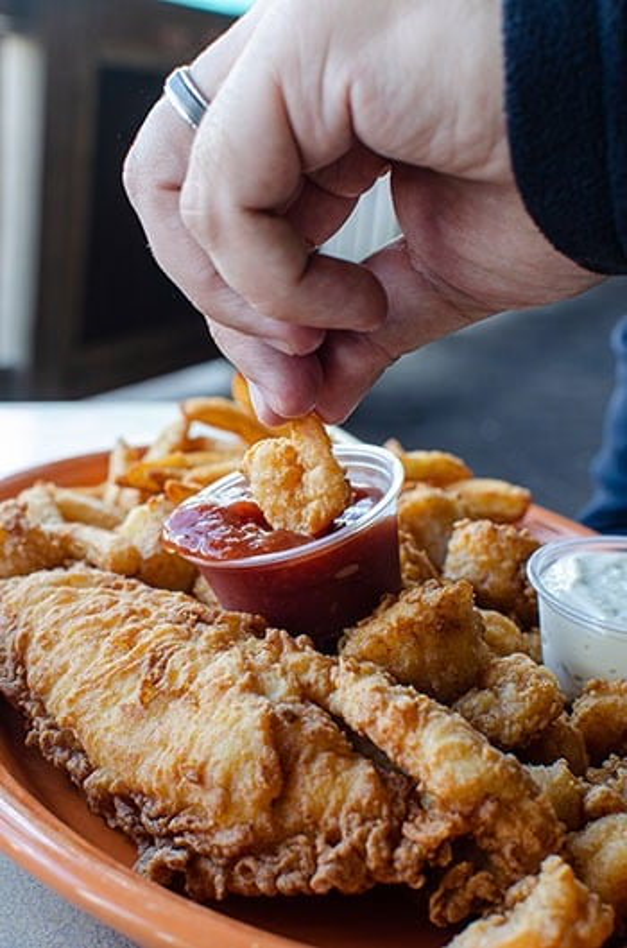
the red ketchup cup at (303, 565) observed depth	519 mm
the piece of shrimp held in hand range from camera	528 mm
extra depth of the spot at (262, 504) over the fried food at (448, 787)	96 mm
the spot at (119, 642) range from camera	497 mm
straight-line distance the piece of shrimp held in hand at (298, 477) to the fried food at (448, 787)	124 mm
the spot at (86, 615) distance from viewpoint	511 mm
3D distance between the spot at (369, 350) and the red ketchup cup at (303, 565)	66 mm
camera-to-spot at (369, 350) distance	531 mm
